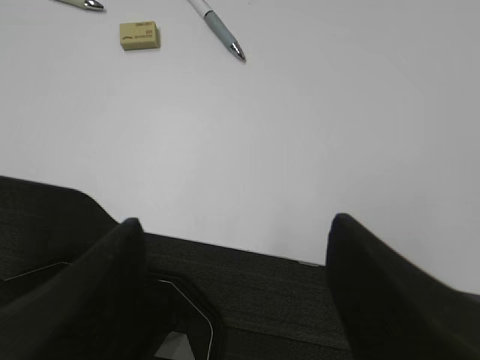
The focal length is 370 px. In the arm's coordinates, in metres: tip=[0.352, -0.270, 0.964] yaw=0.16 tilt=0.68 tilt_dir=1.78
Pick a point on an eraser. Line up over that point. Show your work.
Eraser: pixel (140, 35)
Going straight down, the gripper lands at: (242, 254)
Gap right in the image ~ -0.088 m
Gap up in the image ~ 0.189 m
Image right, in the arm's axes = (cos(yaw), sin(yaw)) = (cos(0.16), sin(0.16)) = (0.987, 0.159)
Image up, in the arm's axes = (-sin(yaw), cos(yaw)) = (-0.159, 0.987)
Move = gap right * image right + gap up * image up = -0.088 * (0.987, 0.159) + 0.189 * (-0.159, 0.987) = (-0.117, 0.173) m
Goal = tip + move = (0.352, -0.270) + (-0.117, 0.173) = (0.235, -0.097) m
Length of the move = sqrt((-0.117)**2 + 0.173**2) = 0.209 m
Lined up before moving (within 0.02 m)? 0.209 >= 0.02, so no
